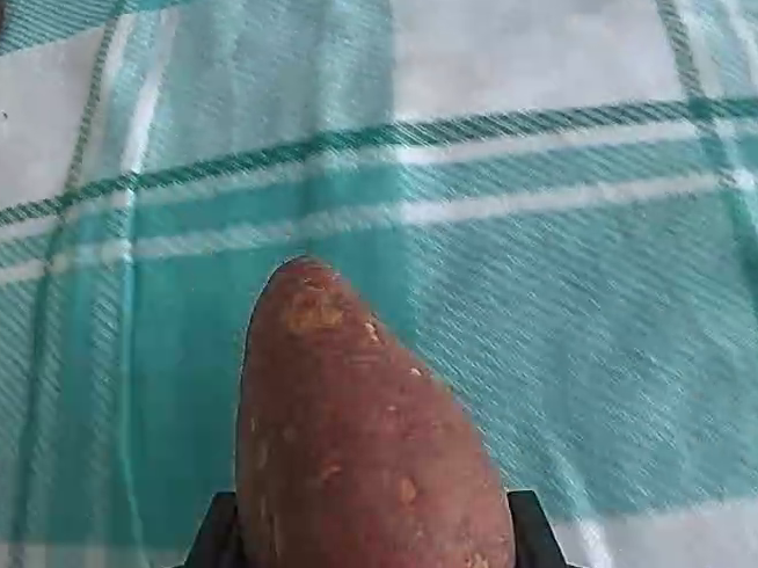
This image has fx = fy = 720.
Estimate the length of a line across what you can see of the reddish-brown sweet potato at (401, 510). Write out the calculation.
Real size ~ 3.7 cm
Edge pixels: (244, 534), (504, 495)
Size in pixels = sqrt((504 - 244)**2 + (534 - 495)**2) = 263 px
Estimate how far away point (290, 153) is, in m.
0.18
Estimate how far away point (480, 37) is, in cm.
18.4
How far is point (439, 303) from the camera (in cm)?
15.4
